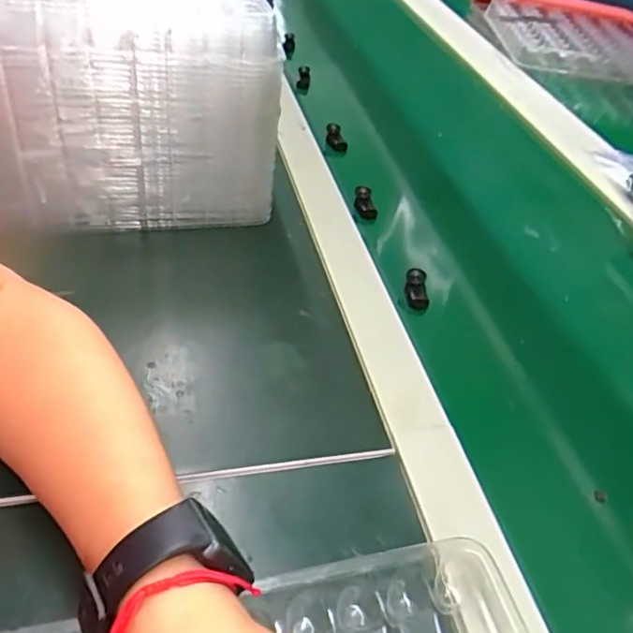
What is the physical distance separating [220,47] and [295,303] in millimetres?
182

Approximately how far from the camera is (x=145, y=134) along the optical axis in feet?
1.361

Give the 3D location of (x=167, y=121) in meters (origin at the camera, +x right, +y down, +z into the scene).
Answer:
(-0.106, -0.138, 0.411)

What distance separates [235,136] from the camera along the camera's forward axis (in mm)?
435

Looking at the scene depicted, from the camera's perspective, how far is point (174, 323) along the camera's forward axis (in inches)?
18.64

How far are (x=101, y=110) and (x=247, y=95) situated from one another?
0.101 meters

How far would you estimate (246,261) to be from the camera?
1.525ft

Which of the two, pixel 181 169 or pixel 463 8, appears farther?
pixel 463 8

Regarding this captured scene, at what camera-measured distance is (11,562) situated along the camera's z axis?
27.3cm

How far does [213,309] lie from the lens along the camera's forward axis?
0.459m

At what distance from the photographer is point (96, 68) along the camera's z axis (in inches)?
14.91

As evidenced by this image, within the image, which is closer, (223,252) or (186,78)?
(186,78)

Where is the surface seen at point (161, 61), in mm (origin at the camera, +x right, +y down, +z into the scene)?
(-102, -168, 383)

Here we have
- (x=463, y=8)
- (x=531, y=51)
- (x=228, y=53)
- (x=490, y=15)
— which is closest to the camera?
(x=228, y=53)

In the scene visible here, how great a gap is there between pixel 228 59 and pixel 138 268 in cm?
18.0

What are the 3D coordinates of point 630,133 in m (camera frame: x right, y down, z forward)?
(0.519, -0.303, 0.959)

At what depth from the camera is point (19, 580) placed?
0.269 meters

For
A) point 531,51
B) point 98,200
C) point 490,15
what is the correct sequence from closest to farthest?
point 98,200 → point 531,51 → point 490,15

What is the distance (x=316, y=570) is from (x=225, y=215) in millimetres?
291

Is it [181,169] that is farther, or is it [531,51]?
[531,51]

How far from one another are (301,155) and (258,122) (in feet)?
0.475

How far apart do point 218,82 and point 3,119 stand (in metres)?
0.143

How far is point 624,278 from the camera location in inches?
24.30
